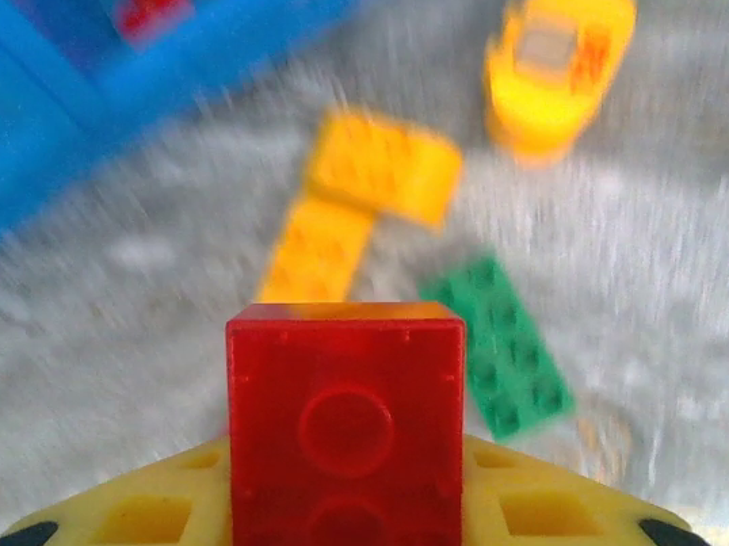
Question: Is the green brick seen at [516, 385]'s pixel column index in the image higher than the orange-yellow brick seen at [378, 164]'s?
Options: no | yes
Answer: yes

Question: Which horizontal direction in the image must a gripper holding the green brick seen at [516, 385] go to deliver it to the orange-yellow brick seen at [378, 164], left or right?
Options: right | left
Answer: left

